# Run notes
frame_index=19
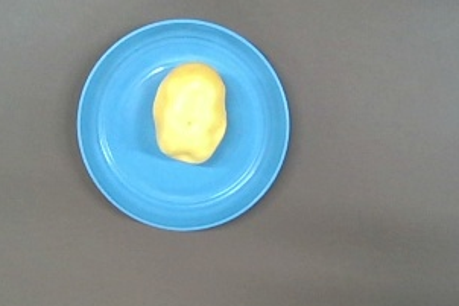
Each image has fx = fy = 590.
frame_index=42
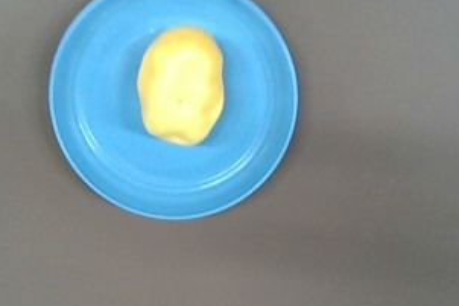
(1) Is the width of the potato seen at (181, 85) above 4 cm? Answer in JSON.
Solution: {"value": true}
